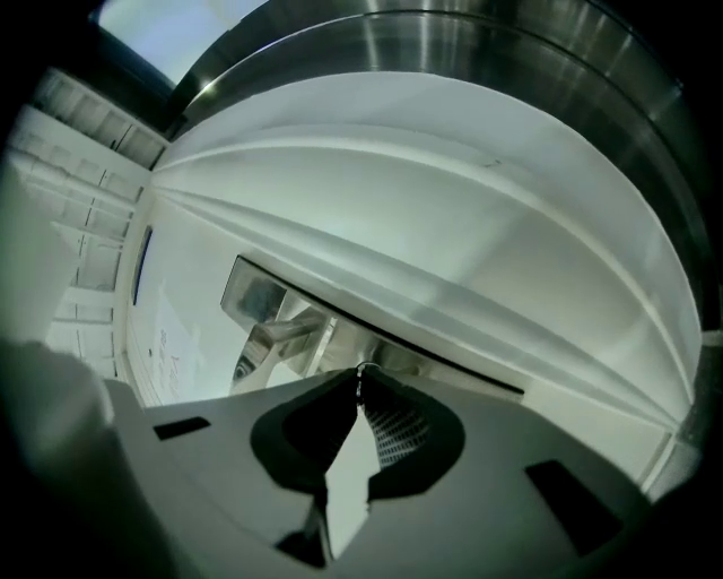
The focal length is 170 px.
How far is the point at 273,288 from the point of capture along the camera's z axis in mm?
157

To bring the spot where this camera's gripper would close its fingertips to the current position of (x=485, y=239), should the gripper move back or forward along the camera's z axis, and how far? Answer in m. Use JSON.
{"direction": "back", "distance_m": 0.023}

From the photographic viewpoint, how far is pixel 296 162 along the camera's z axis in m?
0.118

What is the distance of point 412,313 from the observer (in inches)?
4.18

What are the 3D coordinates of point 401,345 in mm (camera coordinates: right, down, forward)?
(30, 44, 125)

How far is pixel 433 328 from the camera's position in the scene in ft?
0.341

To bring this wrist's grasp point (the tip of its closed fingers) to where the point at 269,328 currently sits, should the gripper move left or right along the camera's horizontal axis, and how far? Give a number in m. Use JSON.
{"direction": "left", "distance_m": 0.053}

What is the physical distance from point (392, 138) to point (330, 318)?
14.3cm

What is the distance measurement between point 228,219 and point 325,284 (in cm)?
13.8

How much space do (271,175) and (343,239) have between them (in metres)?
0.098

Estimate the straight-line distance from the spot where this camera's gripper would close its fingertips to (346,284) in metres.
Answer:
0.056

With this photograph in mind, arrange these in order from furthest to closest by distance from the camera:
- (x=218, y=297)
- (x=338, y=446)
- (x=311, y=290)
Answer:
1. (x=218, y=297)
2. (x=311, y=290)
3. (x=338, y=446)

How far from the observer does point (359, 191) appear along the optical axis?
0.104 meters

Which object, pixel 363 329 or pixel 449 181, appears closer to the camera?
pixel 449 181

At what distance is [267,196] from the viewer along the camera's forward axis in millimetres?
131

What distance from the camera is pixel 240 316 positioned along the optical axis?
169 mm

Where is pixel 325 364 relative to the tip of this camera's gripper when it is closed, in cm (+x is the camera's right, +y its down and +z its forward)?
(-2.4, 1.3, 3.0)

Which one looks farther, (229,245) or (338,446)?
(229,245)

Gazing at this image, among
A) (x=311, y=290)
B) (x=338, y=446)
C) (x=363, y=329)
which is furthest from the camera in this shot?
(x=311, y=290)

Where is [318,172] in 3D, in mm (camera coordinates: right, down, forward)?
(-33, -87, 112)

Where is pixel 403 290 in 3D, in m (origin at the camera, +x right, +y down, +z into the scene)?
(0.026, 0.002, 0.105)

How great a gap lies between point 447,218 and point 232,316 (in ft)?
0.768

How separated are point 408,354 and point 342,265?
0.082 m

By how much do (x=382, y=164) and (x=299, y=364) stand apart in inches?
6.74

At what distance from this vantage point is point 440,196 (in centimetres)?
8.9

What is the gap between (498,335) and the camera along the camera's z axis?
0.292 feet

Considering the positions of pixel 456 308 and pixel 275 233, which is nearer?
pixel 456 308
